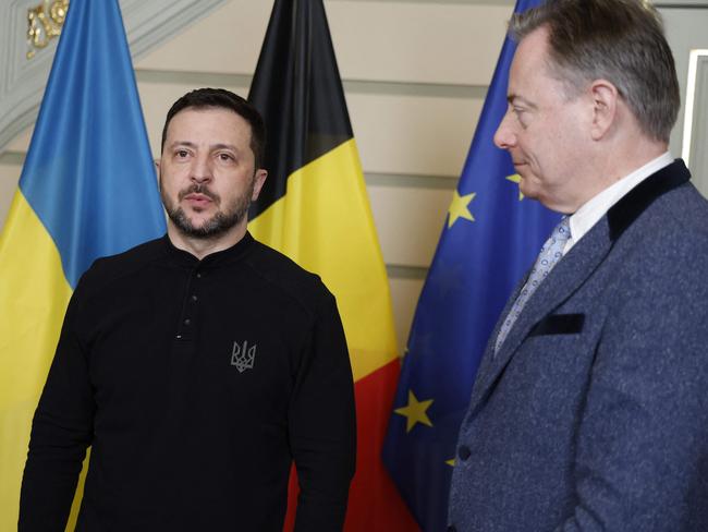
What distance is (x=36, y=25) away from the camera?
2781 mm

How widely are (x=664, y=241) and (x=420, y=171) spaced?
5.78 ft

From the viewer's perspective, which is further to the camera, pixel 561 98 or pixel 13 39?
pixel 13 39

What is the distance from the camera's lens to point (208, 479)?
154 cm

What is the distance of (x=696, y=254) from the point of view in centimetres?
100

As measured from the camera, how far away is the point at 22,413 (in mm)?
2107

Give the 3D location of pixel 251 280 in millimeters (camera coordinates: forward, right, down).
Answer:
(1667, -207, 30)

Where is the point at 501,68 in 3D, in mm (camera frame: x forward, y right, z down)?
(2295, 408, -547)

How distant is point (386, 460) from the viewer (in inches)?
91.1

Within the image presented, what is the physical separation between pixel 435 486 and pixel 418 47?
4.59 feet

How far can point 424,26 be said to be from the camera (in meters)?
2.73

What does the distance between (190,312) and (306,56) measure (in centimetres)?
100

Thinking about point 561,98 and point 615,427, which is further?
point 561,98

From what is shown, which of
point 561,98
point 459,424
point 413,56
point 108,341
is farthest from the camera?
point 413,56

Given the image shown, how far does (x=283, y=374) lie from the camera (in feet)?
5.24

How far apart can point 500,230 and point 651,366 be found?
137 cm

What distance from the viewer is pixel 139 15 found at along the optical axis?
276 centimetres

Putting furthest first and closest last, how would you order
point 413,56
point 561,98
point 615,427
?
1. point 413,56
2. point 561,98
3. point 615,427

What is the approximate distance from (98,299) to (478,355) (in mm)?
1072

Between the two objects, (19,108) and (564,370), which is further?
(19,108)

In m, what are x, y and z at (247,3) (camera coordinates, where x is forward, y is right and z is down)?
(2.77, -0.35, -0.87)

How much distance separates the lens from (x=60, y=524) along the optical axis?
1.68 meters

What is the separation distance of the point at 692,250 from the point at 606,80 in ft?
0.90
